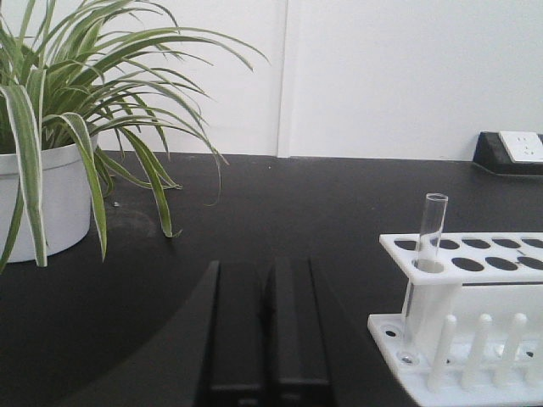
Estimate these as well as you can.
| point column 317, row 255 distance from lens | 507 mm |
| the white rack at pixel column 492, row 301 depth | 334 mm |
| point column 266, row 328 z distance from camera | 88 mm |
